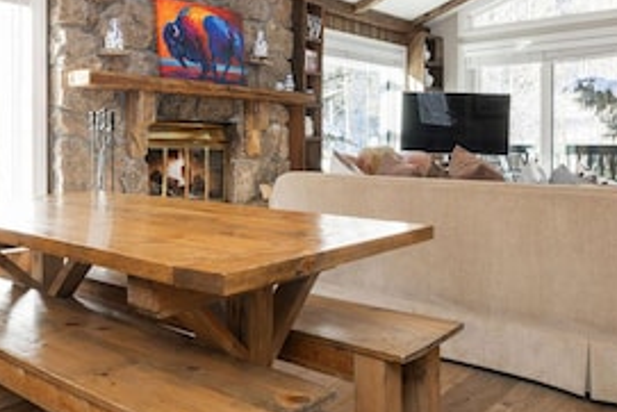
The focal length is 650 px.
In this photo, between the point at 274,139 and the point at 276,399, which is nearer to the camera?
the point at 276,399

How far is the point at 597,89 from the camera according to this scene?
22.4 ft

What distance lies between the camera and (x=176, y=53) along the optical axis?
4627 mm

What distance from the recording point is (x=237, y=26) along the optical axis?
16.7 ft

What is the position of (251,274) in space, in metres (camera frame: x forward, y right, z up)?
(1.25, -0.11, -0.12)

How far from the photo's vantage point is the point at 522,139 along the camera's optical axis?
736cm

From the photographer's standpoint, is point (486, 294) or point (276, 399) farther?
point (486, 294)

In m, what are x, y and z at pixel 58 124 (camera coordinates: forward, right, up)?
(3.97, -1.57, 0.52)

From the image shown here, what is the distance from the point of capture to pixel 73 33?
13.1ft

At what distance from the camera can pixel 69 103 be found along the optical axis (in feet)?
13.1

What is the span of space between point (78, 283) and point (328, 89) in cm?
484

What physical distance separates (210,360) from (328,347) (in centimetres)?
37

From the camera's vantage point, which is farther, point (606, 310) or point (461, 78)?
point (461, 78)

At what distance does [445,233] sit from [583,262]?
537mm

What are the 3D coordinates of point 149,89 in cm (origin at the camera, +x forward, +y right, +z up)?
(426, -107, 79)

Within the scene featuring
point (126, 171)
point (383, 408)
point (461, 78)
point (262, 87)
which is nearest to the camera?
point (383, 408)

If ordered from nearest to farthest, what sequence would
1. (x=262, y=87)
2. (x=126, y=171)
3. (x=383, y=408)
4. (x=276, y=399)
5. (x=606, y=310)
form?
1. (x=276, y=399)
2. (x=383, y=408)
3. (x=606, y=310)
4. (x=126, y=171)
5. (x=262, y=87)

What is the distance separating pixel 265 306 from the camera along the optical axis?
1703 mm

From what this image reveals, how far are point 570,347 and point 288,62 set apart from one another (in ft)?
13.0

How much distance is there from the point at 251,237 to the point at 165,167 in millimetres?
3447

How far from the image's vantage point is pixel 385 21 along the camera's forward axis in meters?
7.21

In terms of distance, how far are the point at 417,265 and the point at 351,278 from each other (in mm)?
392

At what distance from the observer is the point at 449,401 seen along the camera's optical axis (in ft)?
7.83
